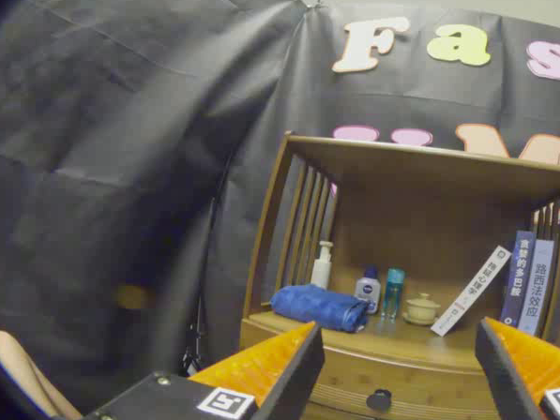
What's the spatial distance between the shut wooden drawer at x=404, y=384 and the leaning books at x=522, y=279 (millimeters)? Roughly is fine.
296 millimeters
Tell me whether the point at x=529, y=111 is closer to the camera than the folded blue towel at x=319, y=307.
No
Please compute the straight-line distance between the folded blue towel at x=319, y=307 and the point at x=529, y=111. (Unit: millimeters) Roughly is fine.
914 millimeters
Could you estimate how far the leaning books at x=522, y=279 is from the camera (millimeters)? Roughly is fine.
398 millimeters
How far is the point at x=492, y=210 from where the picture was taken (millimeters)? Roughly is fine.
647 millimeters
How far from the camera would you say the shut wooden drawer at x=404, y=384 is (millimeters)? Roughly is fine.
374 millimeters
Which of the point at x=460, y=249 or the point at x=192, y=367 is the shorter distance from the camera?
The point at x=460, y=249
